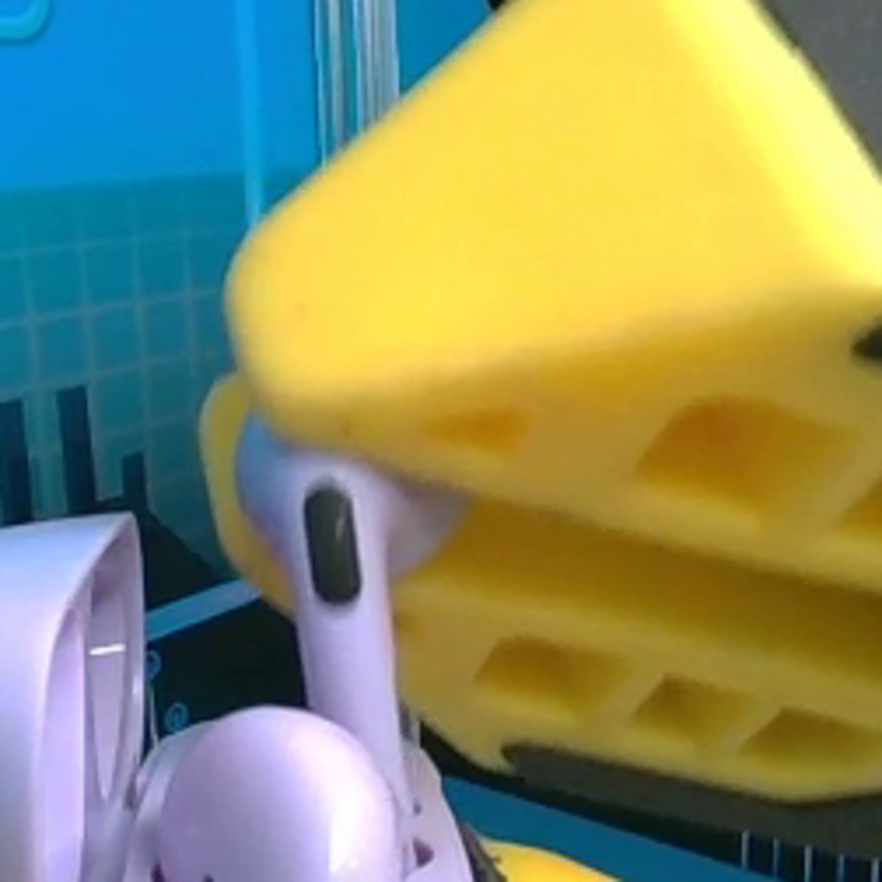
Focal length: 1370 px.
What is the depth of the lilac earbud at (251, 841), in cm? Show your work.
Physical span ≈ 1.2 cm
Edge pixels: (155, 841), (400, 841)
Span in pixels = 400 - 155 = 245 px
Depth = focal length · physical span / span in pixels = 1370 · 1.2 / 245 = 6.7 cm
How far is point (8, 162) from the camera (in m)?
0.69
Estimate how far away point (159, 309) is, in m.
0.78
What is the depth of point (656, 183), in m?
0.07
